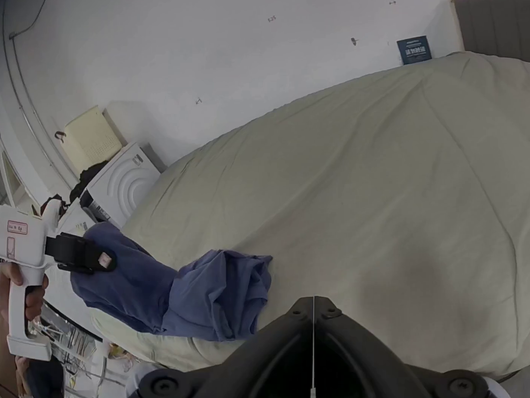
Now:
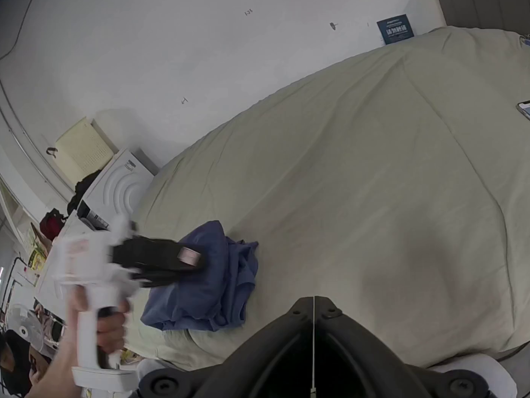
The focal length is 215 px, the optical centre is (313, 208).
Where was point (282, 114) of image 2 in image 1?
[299, 126]
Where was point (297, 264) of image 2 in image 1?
[313, 282]
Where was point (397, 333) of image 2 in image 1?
[410, 355]
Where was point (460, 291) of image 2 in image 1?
[471, 318]
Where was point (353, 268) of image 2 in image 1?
[369, 291]
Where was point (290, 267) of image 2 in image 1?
[305, 285]
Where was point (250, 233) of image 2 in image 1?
[263, 246]
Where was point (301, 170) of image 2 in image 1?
[319, 186]
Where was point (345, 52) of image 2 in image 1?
[363, 68]
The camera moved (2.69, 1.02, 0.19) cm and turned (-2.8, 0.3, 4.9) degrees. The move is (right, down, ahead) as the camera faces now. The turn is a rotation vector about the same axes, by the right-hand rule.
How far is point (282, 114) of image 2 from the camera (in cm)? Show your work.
In image 1: (299, 126)
Lens distortion: too large to triangulate
Estimated depth ≈ 65.5 cm
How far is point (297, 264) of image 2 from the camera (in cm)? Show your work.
In image 1: (313, 282)
Lens distortion: small
Without the rotation = (313, 282) rotated by (2.8, -0.3, -4.9) degrees = (318, 270)
Parallax in x = 318 − 297 = 21 px
Pixels from centre = 318 − 313 = 5 px
Depth = (focal length × move right − pixels from centre × move ahead) ÷ parallax = (215 × 2.69 − 5 × 0.19) ÷ 21 = (578.35 − 0.95) ÷ 21 = 577.4 ÷ 21 = 27.5 cm
